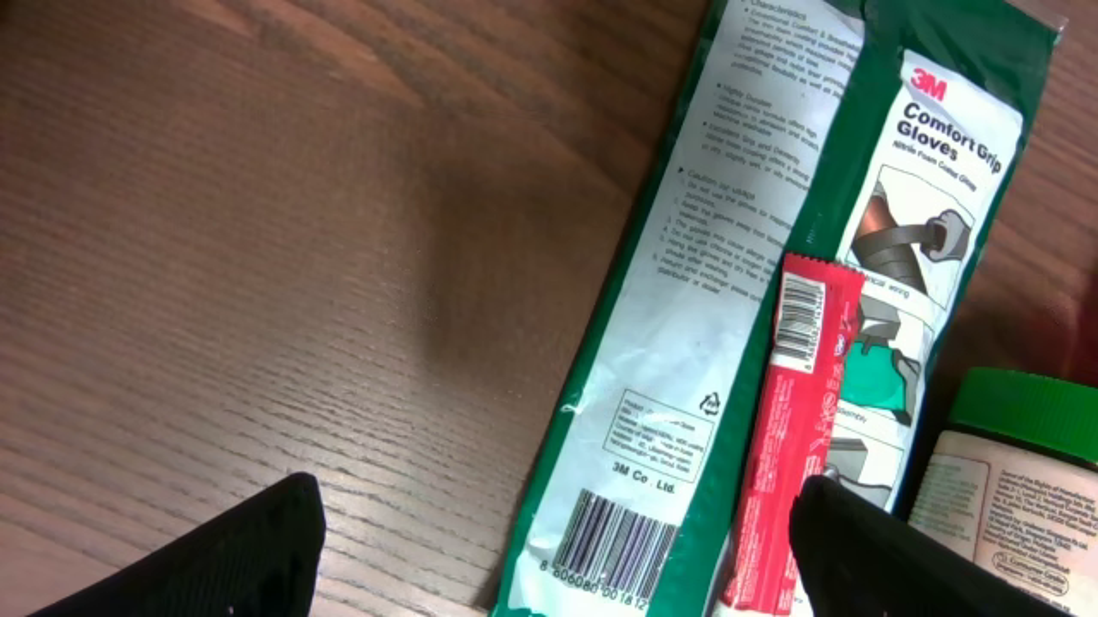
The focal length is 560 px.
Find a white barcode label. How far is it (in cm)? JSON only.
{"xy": [802, 292], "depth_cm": 19.5}
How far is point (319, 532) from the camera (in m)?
0.099
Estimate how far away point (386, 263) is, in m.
0.192
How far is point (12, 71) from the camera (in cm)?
17.6
